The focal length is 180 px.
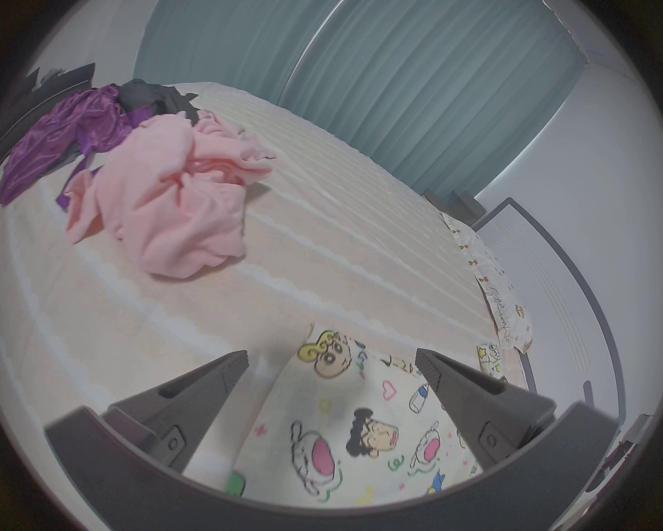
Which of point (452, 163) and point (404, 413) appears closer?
point (404, 413)

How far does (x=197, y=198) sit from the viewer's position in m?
0.110

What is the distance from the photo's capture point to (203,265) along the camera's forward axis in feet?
0.418

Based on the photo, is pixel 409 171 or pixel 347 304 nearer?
pixel 347 304

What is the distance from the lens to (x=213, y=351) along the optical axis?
4.27 inches

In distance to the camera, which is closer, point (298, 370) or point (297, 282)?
point (298, 370)

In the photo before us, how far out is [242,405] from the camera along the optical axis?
96 millimetres

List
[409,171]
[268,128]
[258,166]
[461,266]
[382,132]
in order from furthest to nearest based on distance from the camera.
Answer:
[409,171] > [382,132] > [461,266] > [268,128] > [258,166]

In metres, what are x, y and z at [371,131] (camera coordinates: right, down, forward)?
(0.279, -0.894, 1.008)

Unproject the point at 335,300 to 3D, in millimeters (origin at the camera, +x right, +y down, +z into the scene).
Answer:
(6, 38, 195)

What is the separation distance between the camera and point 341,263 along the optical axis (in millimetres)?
237

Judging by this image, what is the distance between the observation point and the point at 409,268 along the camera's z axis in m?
0.330

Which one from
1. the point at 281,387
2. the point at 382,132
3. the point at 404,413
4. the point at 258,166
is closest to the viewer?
the point at 281,387

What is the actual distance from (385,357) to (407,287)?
0.483 feet

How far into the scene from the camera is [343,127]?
3.303 ft

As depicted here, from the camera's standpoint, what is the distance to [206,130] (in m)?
0.140

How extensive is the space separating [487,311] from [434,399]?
50.9cm

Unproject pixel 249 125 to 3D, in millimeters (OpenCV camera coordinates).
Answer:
(-222, -387, 389)

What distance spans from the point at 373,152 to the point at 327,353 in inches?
52.62

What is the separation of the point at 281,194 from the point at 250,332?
0.689 feet

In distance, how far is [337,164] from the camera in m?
0.501

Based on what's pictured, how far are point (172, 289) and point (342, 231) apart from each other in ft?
0.774
